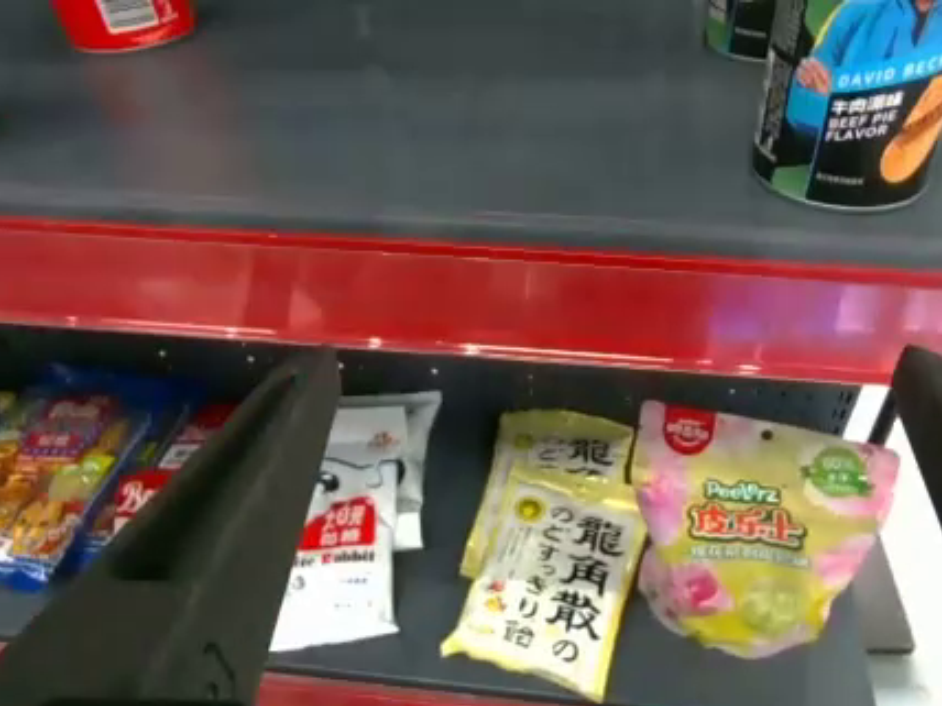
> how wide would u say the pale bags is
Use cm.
12.1 centimeters.
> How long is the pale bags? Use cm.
18.0 centimeters.
